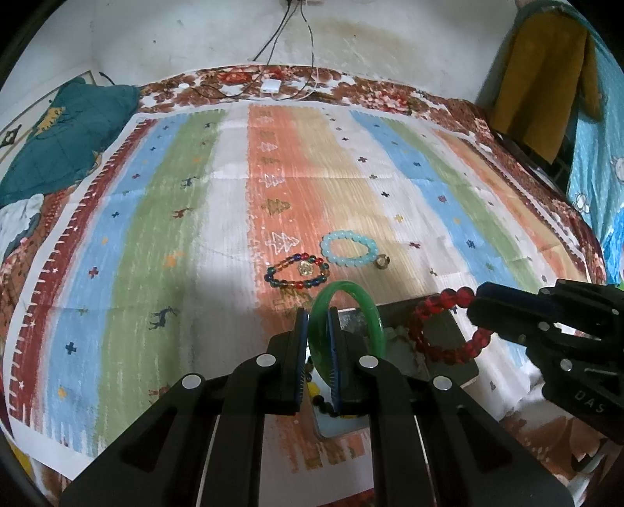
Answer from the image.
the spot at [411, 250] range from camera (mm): 328
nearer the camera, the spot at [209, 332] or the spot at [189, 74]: spot at [209, 332]
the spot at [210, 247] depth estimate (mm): 277
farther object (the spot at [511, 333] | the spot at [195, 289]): spot at [195, 289]
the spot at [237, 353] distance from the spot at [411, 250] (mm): 265
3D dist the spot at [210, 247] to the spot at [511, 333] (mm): 303
